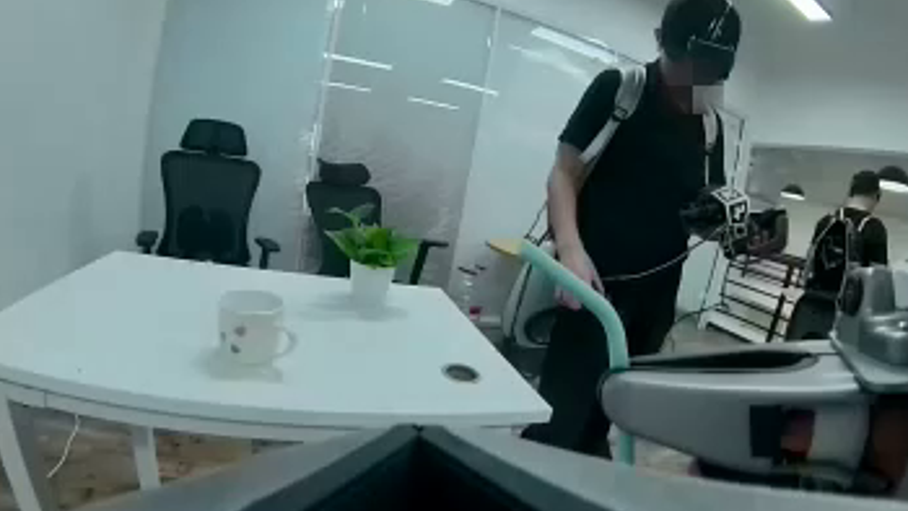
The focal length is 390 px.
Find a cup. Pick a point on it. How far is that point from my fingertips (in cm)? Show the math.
Where the fingertips would meet: at (438, 411), depth ≈ 11.0 cm
Cup: at (255, 328), depth ≈ 51.3 cm
Forward = object depth - fingertip depth = 51.3 - 11.0 = 40.3 cm
Right of the fingertips ≈ -22.4 cm
Down from the fingertips ≈ 8.0 cm
Distance = √(forward² + right² + down²) = √(40.3² + (-22.4)² + 8.0²) = 46.8 cm
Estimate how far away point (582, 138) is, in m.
0.882
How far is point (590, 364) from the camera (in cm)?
87.0
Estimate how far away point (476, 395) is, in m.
0.569
